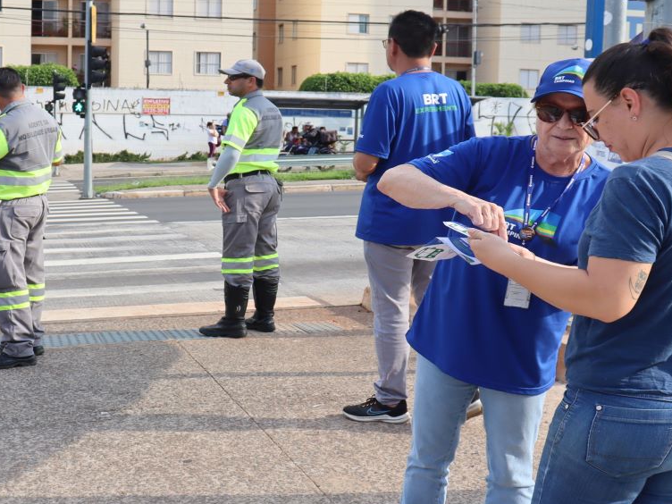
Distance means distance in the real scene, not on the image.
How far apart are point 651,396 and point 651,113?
64cm

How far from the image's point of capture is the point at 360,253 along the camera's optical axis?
42.5 ft

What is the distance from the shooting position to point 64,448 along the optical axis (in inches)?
189

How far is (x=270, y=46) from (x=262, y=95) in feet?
190

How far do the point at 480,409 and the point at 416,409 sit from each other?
4.73 feet

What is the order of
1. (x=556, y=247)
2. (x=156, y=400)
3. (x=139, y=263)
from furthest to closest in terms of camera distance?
1. (x=139, y=263)
2. (x=156, y=400)
3. (x=556, y=247)

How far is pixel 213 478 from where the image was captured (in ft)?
14.6

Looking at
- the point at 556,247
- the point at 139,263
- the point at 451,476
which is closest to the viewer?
the point at 556,247

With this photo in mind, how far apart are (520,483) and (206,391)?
9.22ft

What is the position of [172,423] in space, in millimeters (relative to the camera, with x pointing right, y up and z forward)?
(-814, -855, 5229)

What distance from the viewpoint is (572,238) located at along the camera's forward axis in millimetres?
3208

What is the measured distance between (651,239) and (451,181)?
1071mm

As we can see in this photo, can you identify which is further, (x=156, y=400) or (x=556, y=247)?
(x=156, y=400)

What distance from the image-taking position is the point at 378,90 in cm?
513

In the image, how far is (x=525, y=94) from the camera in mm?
55730

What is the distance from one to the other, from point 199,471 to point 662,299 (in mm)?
2648

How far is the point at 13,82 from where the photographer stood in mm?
6380

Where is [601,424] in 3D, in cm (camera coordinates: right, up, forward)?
(60, -39, 243)

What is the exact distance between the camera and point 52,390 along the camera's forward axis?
5.81 meters

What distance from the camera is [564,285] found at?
2.43m

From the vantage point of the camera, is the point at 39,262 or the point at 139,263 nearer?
the point at 39,262

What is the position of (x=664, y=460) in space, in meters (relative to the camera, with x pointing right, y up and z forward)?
(0.73, -0.47, 2.43)

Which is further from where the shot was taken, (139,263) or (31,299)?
(139,263)
